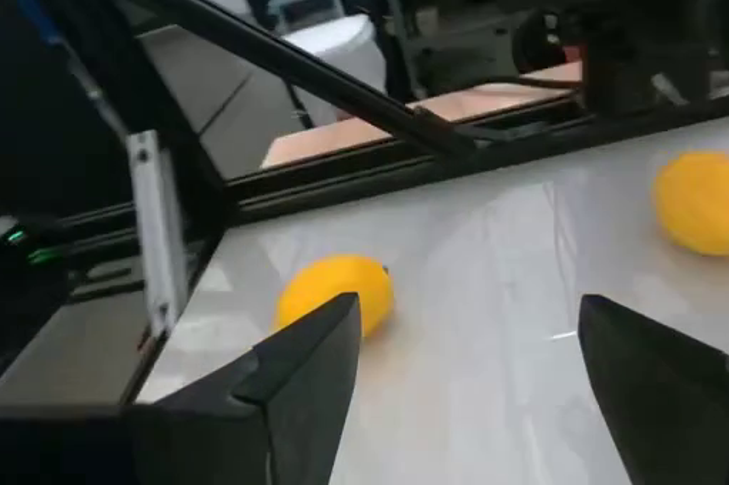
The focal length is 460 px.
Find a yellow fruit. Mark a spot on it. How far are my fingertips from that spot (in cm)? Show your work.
Where the fingertips would meet: pixel (474, 310), depth ≈ 10.9 cm
Yellow fruit: pixel (708, 197), depth ≈ 24.0 cm
Ahead = object depth − fingertip depth = 24.0 − 10.9 = 13.1 cm
Right of the fingertips ≈ 13.5 cm
Down from the fingertips ≈ -3.7 cm
Total distance = √(ahead² + right² + down²) = √(13.1² + 13.5² + (-3.7)²) = 19.2 cm
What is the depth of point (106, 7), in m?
0.314
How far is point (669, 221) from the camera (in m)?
0.257
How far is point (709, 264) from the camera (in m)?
0.253
